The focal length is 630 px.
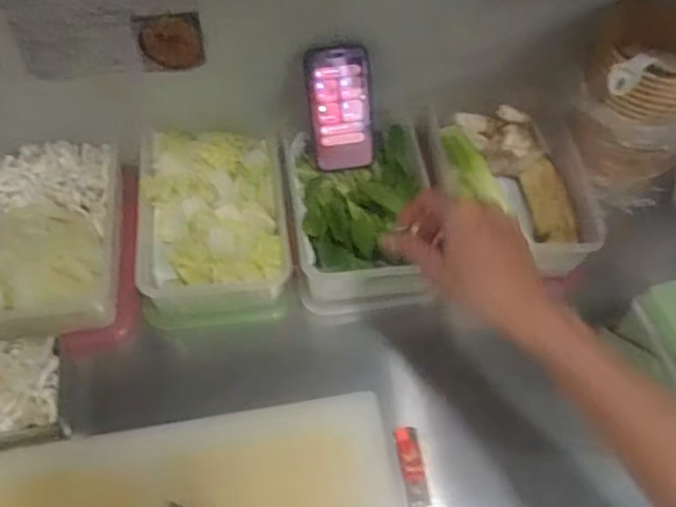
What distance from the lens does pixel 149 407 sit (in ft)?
2.464

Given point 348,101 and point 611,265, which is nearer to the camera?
point 348,101

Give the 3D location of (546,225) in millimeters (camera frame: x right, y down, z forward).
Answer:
(242, -32, 737)

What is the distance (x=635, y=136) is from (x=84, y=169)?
64.6 centimetres

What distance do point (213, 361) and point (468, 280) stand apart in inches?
16.42

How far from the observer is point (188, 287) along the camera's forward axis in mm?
697

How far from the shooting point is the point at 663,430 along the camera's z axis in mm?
383

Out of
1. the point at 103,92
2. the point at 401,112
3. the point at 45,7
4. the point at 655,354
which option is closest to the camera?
the point at 655,354

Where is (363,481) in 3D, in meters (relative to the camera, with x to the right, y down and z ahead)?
(0.025, 0.224, 0.621)

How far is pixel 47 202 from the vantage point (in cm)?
73.1

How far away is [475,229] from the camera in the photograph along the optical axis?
0.482m

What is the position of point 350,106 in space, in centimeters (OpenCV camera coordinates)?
(1.5, -17.7, 76.7)

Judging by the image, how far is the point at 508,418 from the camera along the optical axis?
693 millimetres

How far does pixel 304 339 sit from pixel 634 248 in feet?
1.456

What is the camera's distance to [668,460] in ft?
1.248

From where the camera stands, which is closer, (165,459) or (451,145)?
(165,459)

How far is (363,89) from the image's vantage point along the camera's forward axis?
75.6 centimetres

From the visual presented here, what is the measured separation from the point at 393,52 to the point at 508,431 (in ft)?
1.512

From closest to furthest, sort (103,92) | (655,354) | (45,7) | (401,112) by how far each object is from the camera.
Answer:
(655,354) → (45,7) → (103,92) → (401,112)

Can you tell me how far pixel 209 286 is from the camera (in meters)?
0.700

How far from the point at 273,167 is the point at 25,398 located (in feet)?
1.221

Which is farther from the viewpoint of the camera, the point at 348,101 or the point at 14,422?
the point at 348,101

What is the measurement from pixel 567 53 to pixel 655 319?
36.1 centimetres
